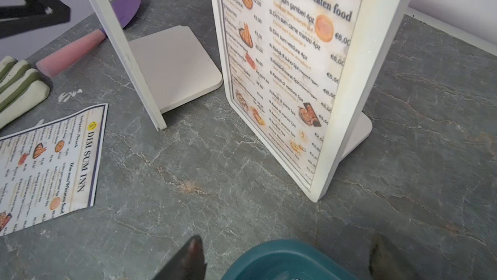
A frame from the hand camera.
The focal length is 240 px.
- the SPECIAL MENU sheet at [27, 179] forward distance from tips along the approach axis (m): 0.179
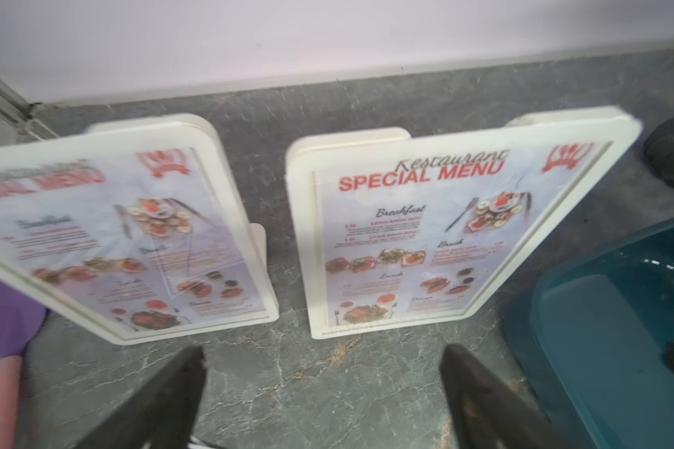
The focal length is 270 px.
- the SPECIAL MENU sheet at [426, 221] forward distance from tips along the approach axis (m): 0.078
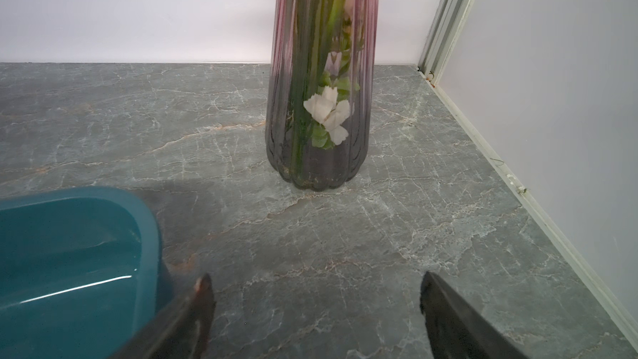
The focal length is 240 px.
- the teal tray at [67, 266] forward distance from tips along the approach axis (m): 0.037
